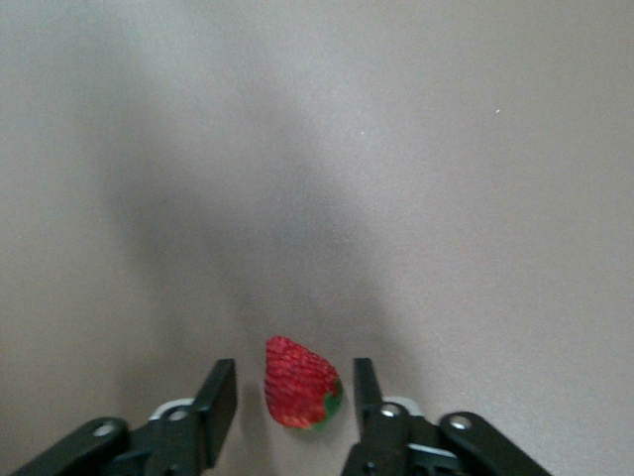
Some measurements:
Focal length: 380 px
pixel (607, 323) depth (from camera) (cm):
16
estimated 3D distance, pixel (66, 401) to pixel (406, 224) (cm):
18
pixel (66, 401) depth (from camera) (cm):
18
depth at pixel (158, 394) (cm):
18
pixel (229, 182) depth estimate (cm):
20
more remote of pixel (65, 199) and pixel (202, 332):
pixel (65, 199)
